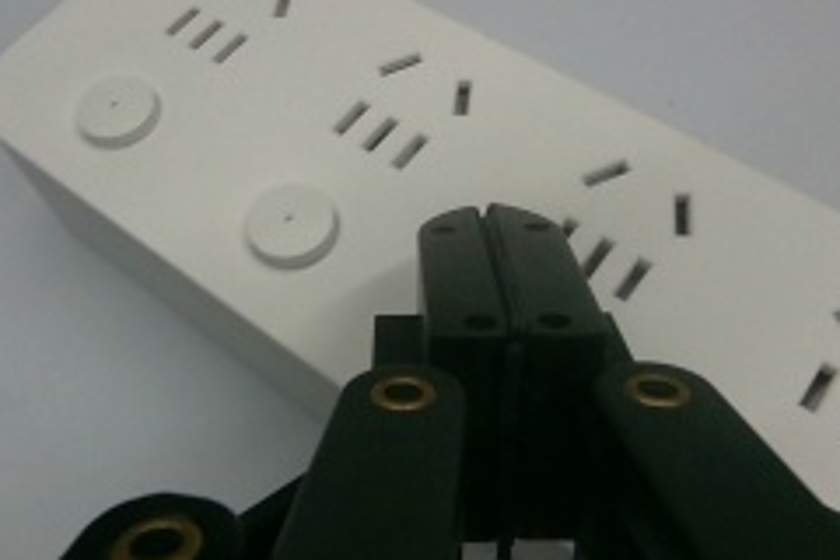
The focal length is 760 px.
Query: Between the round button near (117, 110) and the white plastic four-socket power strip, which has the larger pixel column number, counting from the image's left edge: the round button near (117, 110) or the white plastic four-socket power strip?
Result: The white plastic four-socket power strip.
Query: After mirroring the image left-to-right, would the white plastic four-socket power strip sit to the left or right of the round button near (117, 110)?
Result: Left.
